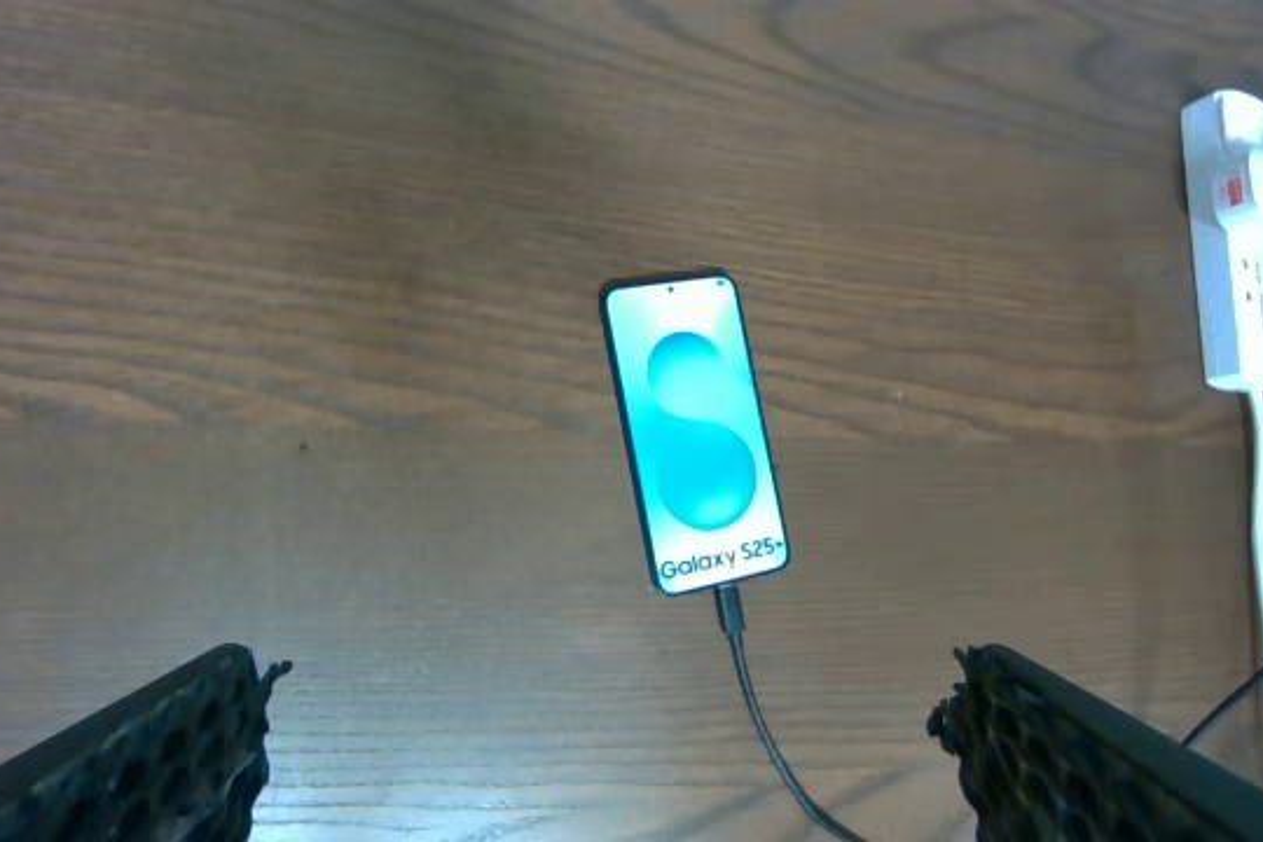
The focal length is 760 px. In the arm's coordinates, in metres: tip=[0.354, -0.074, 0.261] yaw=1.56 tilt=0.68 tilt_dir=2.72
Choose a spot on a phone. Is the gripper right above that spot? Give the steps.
Phone: at (698, 438)
Where the gripper would land: (419, 580)
Offset right in the picture ≈ 0.133 m
Offset up in the picture ≈ 0.071 m
Picture right, in the arm's axes = (cos(yaw), sin(yaw)) = (cos(1.56), sin(1.56)) = (0.011, 1.000)
Picture up, in the arm's axes = (-sin(yaw), cos(yaw)) = (-1.000, 0.011)
Move = offset right × picture right + offset up × picture up = 0.133 × (0.011, 1.000) + 0.071 × (-1.000, 0.011) = (-0.070, 0.134) m
Goal = tip + move = (0.354, -0.074) + (-0.070, 0.134) = (0.284, 0.060) m
Length of the move = √((-0.070)² + 0.134²) = 0.151 m
Lined up (within 0.02 m)? 0.151 ≥ 0.02, so no
